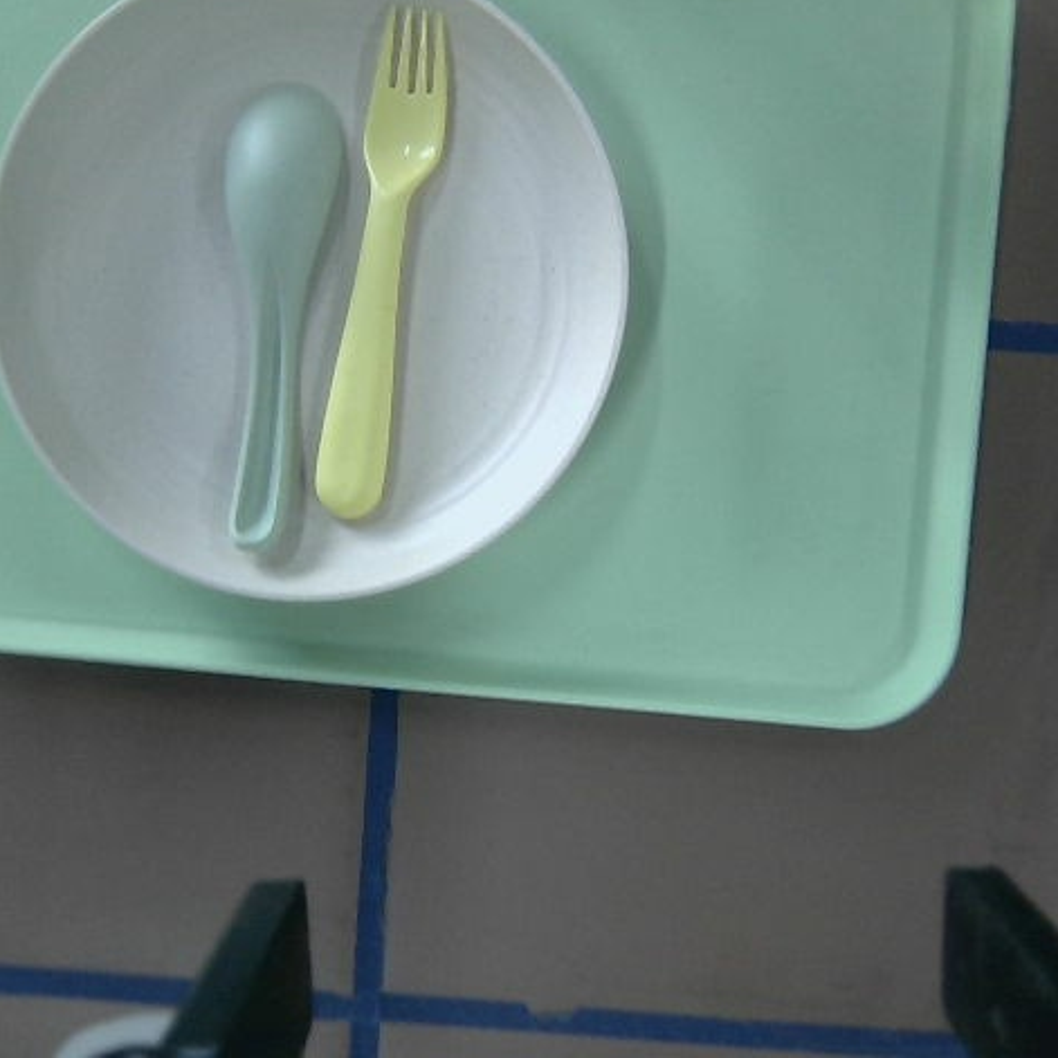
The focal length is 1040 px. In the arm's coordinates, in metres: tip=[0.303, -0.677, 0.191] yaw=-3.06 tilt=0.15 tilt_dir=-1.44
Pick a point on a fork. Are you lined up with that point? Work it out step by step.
Fork: at (405, 138)
Going straight down, the gripper lands at: (588, 720)
Offset right in the image ≈ -0.054 m
Offset up in the image ≈ 0.188 m
Image right, in the arm's axes = (cos(yaw), sin(yaw)) = (cos(-3.06), sin(-3.06)) = (-0.997, -0.082)
Image up, in the arm's axes = (-sin(yaw), cos(yaw)) = (0.082, -0.997)
Move = offset right × image right + offset up × image up = -0.054 × (-0.997, -0.082) + 0.188 × (0.082, -0.997) = (0.069, -0.183) m
Target = tip + move = (0.303, -0.677) + (0.069, -0.183) = (0.372, -0.860) m
Distance to move = √(0.069² + (-0.183)²) = 0.196 m
Lined up (within 0.02 m)? 0.196 ≥ 0.02, so no
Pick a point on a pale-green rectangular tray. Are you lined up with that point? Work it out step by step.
Pale-green rectangular tray: at (744, 553)
Going straight down, the gripper lands at: (588, 720)
Offset right in the image ≈ 0.053 m
Offset up in the image ≈ 0.054 m
Image right, in the arm's axes = (cos(yaw), sin(yaw)) = (cos(-3.06), sin(-3.06)) = (-0.997, -0.082)
Image up, in the arm's axes = (-sin(yaw), cos(yaw)) = (0.082, -0.997)
Move = offset right × image right + offset up × image up = 0.053 × (-0.997, -0.082) + 0.054 × (0.082, -0.997) = (-0.048, -0.058) m
Target = tip + move = (0.303, -0.677) + (-0.048, -0.058) = (0.255, -0.735) m
Distance to move = √((-0.048)² + (-0.058)²) = 0.075 m
Lined up (within 0.02 m)? 0.075 ≥ 0.02, so no
